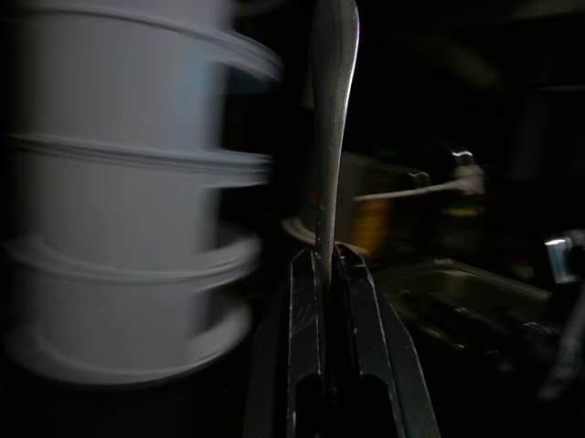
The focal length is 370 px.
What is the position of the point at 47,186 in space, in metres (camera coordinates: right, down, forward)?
(-0.182, -0.021, 0.276)

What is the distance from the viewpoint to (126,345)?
0.31 meters

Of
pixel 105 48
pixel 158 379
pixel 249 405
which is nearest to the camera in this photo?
pixel 249 405

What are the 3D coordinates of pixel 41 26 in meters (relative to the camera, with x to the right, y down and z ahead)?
(-0.173, -0.130, 0.257)

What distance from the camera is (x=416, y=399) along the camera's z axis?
0.204 feet

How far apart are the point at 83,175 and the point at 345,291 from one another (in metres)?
0.26

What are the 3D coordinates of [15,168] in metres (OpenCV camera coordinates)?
(-0.210, -0.035, 0.281)

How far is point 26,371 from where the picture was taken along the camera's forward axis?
30.6 centimetres

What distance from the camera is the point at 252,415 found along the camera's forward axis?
61 millimetres

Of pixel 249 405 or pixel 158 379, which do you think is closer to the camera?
pixel 249 405

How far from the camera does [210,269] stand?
355 mm

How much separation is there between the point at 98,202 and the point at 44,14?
132 mm

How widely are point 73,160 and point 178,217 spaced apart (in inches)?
3.39

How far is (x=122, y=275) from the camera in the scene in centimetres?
29.7

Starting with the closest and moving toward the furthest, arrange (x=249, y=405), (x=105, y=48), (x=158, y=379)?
(x=249, y=405), (x=105, y=48), (x=158, y=379)

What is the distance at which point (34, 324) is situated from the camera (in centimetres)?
29.8

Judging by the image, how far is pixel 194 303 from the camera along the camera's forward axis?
1.125 feet

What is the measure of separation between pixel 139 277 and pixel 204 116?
142 mm

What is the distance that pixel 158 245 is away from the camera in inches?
12.01

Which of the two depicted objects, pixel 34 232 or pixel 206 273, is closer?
pixel 34 232

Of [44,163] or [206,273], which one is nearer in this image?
[44,163]

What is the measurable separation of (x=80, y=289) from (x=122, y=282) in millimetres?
31

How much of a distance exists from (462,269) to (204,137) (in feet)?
2.58
